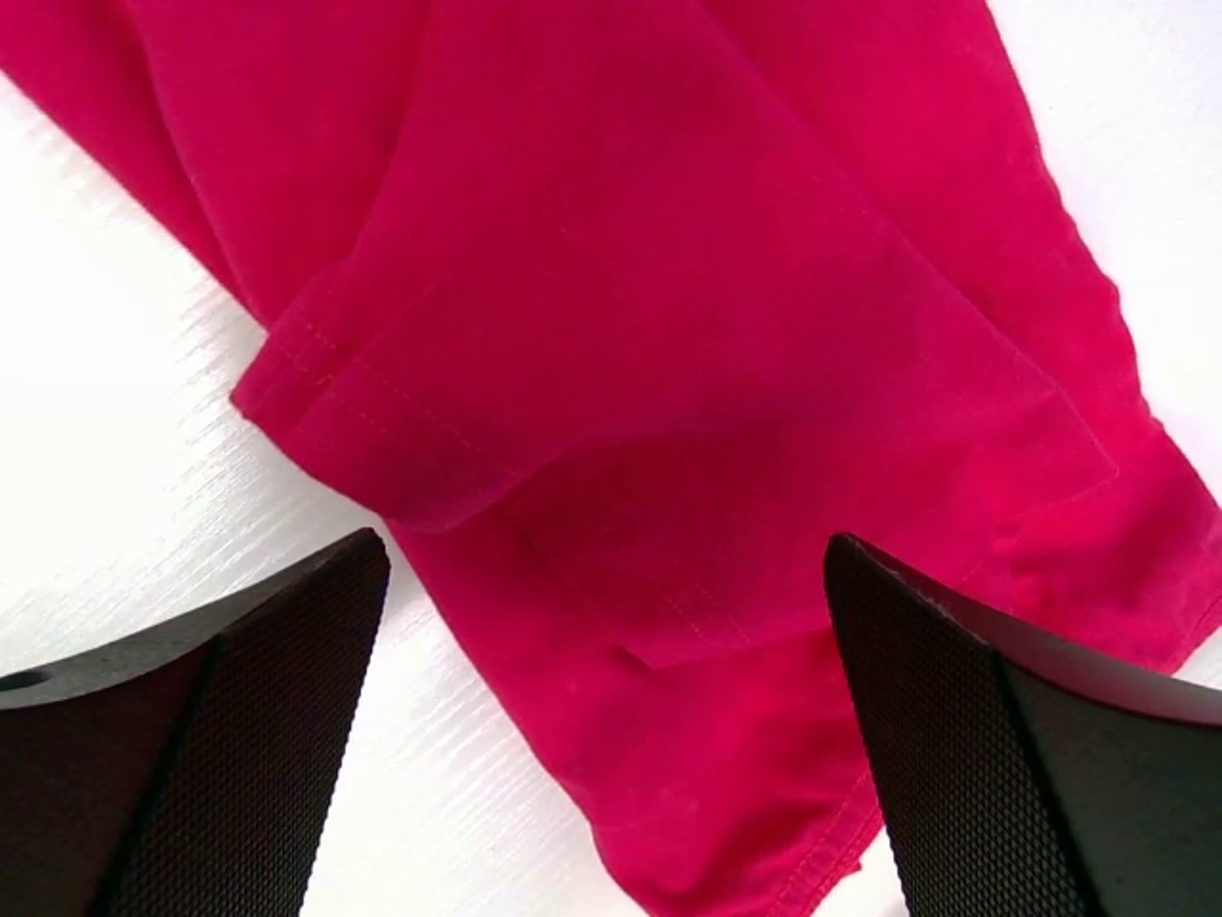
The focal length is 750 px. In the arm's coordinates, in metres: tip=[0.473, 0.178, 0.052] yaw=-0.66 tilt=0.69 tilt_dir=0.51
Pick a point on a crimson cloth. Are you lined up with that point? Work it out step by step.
Crimson cloth: at (642, 295)
Spot straight below the gripper: (577, 521)
Error right in the picture ≈ 0.013 m
Error up in the picture ≈ 0.049 m
Picture right, in the arm's axes = (cos(yaw), sin(yaw)) = (cos(-0.66), sin(-0.66)) = (0.790, -0.613)
Picture up, in the arm's axes = (-sin(yaw), cos(yaw)) = (0.613, 0.790)
Move = error right × picture right + error up × picture up = 0.013 × (0.790, -0.613) + 0.049 × (0.613, 0.790) = (0.040, 0.031) m
Goal = tip + move = (0.473, 0.178) + (0.040, 0.031) = (0.513, 0.209) m
Distance to move = √(0.040² + 0.031²) = 0.051 m
Lined up (within 0.02 m)? 0.051 ≥ 0.02, so no
